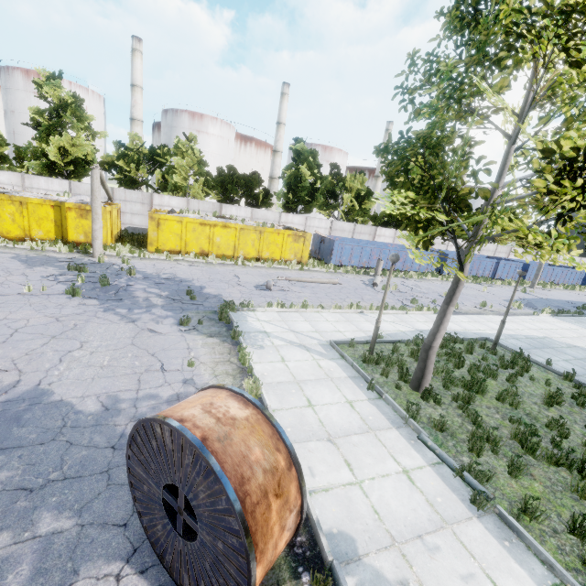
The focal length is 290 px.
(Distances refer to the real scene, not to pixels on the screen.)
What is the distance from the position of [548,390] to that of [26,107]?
6425cm

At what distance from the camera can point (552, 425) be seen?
23.8 feet

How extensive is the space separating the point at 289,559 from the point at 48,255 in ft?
59.2

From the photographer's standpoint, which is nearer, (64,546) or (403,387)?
(64,546)

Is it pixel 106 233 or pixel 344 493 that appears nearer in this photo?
pixel 344 493

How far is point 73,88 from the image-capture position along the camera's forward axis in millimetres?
43875

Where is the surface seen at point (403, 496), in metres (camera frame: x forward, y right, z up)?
(4.88, 1.84, -3.39)

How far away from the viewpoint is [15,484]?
412 centimetres

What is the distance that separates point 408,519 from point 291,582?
2049 millimetres

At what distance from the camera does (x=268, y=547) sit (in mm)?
2729

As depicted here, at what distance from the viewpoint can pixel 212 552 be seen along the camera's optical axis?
2.82 metres

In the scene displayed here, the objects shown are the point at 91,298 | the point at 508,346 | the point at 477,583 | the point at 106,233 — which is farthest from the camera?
the point at 106,233

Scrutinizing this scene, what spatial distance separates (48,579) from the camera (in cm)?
323

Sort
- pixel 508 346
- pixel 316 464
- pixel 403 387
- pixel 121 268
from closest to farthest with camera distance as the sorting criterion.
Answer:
pixel 316 464, pixel 403 387, pixel 508 346, pixel 121 268

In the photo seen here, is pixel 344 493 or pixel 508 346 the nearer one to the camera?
pixel 344 493

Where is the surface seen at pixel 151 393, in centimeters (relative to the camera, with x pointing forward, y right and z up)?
(638, -308, -218)

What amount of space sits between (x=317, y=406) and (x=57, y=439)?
4.90 metres

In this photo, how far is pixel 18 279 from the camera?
11539 mm

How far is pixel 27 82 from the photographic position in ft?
136

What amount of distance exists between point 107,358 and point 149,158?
1086 inches

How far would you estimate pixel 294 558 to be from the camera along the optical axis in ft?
12.4

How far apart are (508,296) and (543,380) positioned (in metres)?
17.7

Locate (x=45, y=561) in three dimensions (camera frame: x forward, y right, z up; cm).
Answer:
(337, -284, -309)
